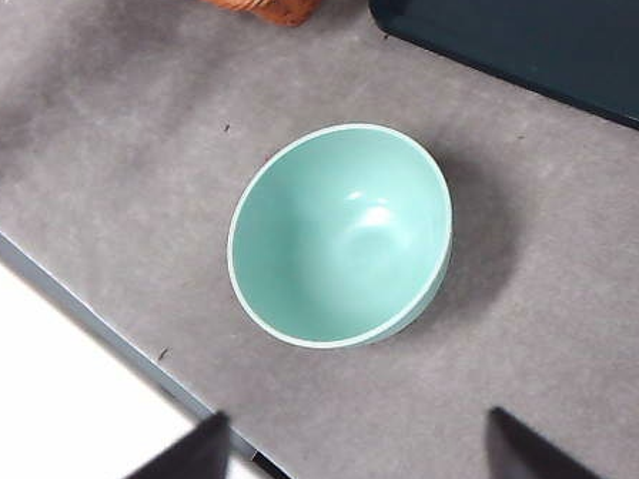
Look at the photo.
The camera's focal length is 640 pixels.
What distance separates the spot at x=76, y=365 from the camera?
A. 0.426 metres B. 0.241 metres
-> A.
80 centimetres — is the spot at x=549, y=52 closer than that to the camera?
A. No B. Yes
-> B.
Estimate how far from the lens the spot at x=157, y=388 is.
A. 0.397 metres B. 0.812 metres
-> A.
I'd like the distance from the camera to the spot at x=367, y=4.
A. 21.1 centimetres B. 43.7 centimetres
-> B.
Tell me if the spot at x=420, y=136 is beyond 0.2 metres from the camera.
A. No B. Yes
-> B.
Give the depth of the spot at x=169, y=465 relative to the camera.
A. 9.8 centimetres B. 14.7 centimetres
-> A.
